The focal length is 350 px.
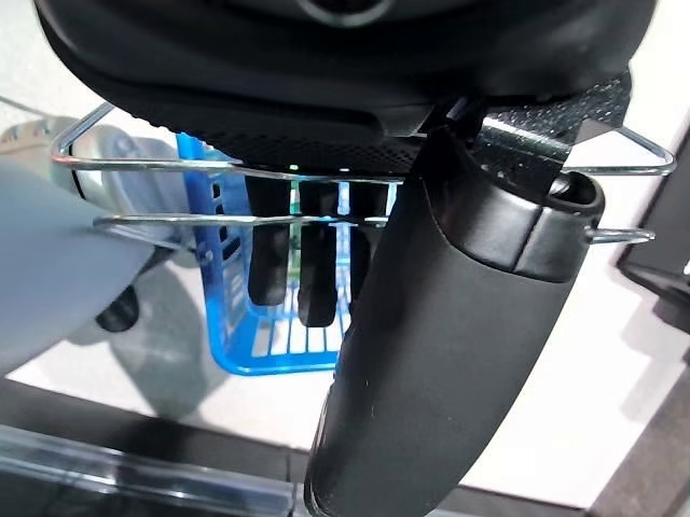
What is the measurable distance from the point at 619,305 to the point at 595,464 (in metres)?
0.315

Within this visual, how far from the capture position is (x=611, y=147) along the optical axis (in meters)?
0.505

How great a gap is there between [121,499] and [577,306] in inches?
27.11

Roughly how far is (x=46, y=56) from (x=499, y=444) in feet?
2.729

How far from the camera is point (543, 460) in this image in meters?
0.618

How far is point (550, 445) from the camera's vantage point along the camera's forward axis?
0.612 m

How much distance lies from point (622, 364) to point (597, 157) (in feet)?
1.177

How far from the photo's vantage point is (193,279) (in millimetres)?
494

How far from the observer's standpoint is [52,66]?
0.389 metres

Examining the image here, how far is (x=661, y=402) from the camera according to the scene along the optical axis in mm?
632

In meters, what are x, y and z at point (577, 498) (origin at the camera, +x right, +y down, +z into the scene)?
(0.422, 0.463, 0.654)

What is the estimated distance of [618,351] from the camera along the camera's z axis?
1.931ft

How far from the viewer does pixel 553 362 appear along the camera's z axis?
0.573 meters

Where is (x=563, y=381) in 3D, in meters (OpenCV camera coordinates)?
(0.351, 0.216, 0.585)

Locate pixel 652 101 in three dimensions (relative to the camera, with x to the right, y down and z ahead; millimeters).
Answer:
(431, -219, 499)

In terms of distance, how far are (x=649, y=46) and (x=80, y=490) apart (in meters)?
0.940

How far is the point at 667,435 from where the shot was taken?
65.4cm

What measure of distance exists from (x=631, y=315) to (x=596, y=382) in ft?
0.424
